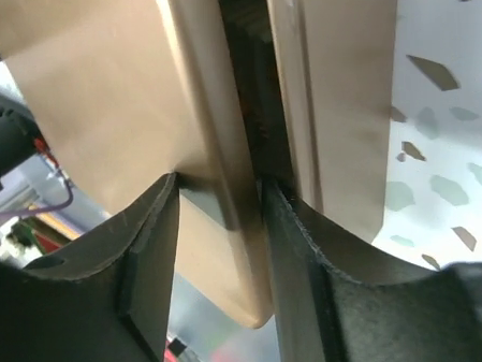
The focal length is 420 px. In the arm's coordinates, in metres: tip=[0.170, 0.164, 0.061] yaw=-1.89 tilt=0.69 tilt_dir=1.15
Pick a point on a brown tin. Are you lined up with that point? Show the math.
Brown tin: pixel (89, 29)
Going straight down, the gripper lands at: (221, 183)
Offset right in the image ~ -0.038 m
Offset up in the image ~ 0.054 m
Image right, in the arm's axes = (cos(yaw), sin(yaw)) = (cos(-1.89), sin(-1.89)) = (-0.314, -0.949)
Image up, in the arm's axes = (-sin(yaw), cos(yaw)) = (0.949, -0.314)
Move = offset right * image right + offset up * image up = -0.038 * (-0.314, -0.949) + 0.054 * (0.949, -0.314) = (0.063, 0.019) m
Goal = tip + move = (0.170, 0.164) + (0.063, 0.019) = (0.233, 0.183) m
Distance to move = sqrt(0.063**2 + 0.019**2) = 0.066 m
Lined up (within 0.02 m)? 0.066 >= 0.02, so no
